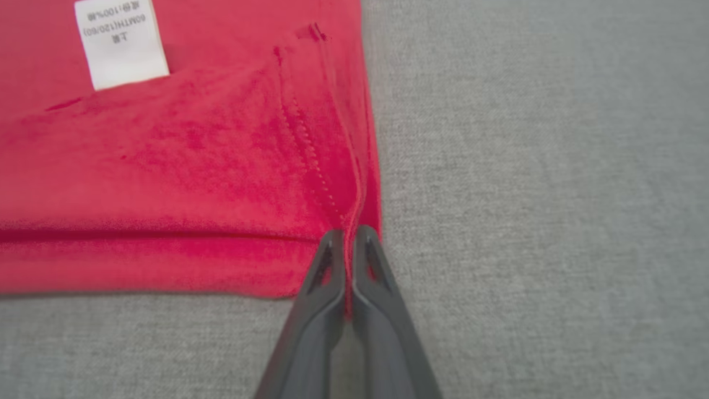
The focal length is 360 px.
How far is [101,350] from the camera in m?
0.084

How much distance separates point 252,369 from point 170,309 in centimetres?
2.7

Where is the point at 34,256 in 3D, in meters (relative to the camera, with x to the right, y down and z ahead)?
(-0.088, 0.016, 0.093)

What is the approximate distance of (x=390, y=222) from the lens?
9.9 cm

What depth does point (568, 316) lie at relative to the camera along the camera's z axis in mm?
84

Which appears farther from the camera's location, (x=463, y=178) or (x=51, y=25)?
(x=51, y=25)

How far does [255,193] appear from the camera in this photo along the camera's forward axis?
0.324ft

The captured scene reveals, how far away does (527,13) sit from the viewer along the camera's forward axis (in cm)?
14.1

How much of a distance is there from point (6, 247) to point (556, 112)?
0.551ft

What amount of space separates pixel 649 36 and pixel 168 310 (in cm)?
18.6

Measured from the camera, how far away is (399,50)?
0.131 metres

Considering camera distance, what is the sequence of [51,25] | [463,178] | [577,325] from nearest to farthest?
[577,325], [463,178], [51,25]

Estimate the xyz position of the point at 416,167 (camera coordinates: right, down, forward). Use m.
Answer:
(0.018, -0.010, 0.106)

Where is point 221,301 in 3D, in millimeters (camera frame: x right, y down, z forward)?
(-34, 26, 90)

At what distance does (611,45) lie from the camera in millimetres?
130

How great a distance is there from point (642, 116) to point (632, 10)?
60 millimetres

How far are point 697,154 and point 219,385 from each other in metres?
0.146

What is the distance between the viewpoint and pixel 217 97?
11.2 cm

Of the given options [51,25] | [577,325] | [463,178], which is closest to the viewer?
[577,325]

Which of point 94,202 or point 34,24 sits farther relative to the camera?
point 34,24

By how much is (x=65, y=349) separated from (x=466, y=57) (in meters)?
0.150

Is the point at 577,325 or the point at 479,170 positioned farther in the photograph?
the point at 479,170

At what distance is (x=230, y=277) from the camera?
3.57 inches
